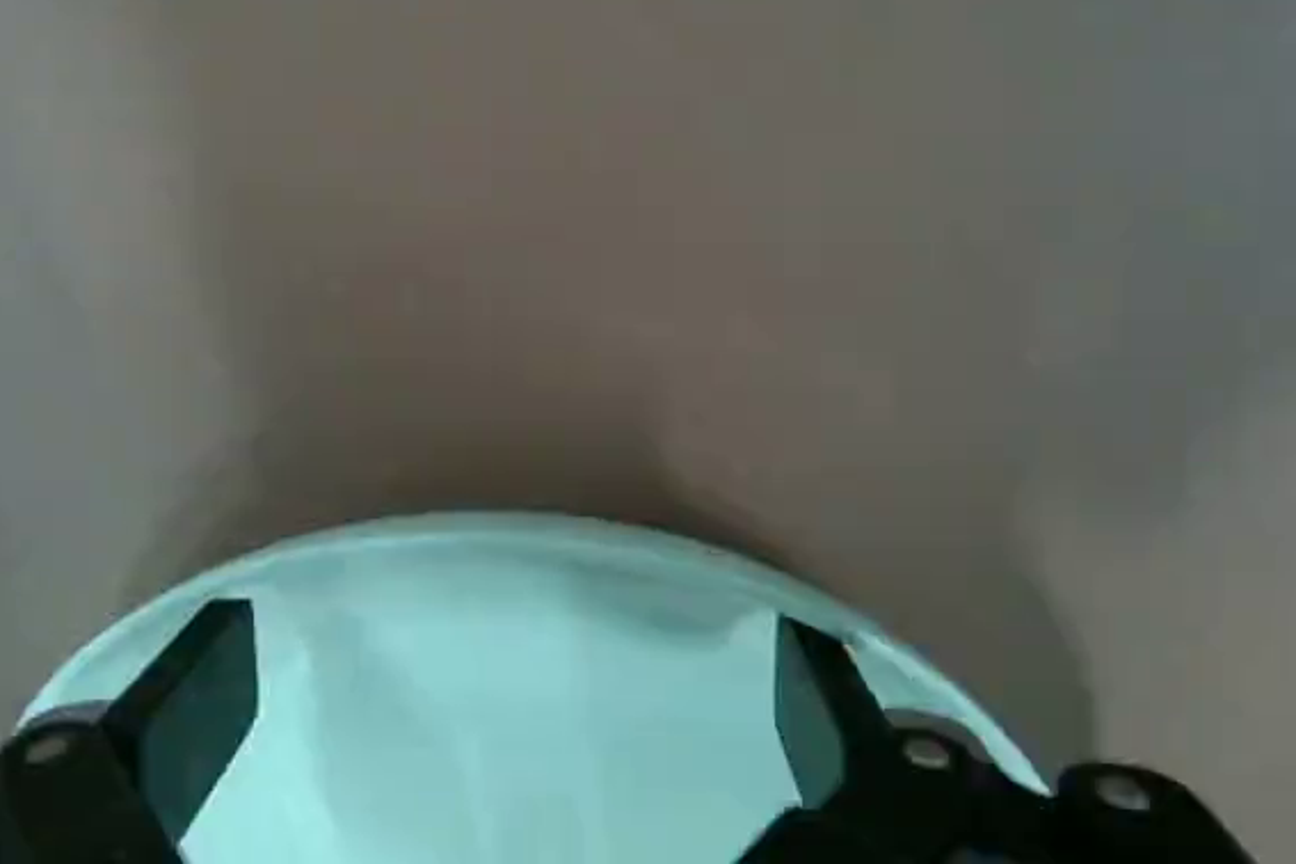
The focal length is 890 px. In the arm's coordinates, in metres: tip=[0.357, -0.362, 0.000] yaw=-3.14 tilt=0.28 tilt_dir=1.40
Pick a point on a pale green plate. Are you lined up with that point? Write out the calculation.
Pale green plate: at (508, 625)
Where the gripper would land: (521, 615)
Error right in the image: about -0.002 m
Error up in the image: about 0.002 m
Image right, in the arm's axes = (cos(yaw), sin(yaw)) = (cos(-3.14), sin(-3.14)) = (-1.000, -0.002)
Image up, in the arm's axes = (-sin(yaw), cos(yaw)) = (0.002, -1.000)
Move = error right * image right + error up * image up = -0.002 * (-1.000, -0.002) + 0.002 * (0.002, -1.000) = (0.002, -0.002) m
Target = tip + move = (0.357, -0.362) + (0.002, -0.002) = (0.359, -0.364) m
Length of the move = sqrt(0.002^2 + (-0.002)^2) = 0.003 m
Lined up (within 0.02 m)? 0.003 < 0.02, so yes
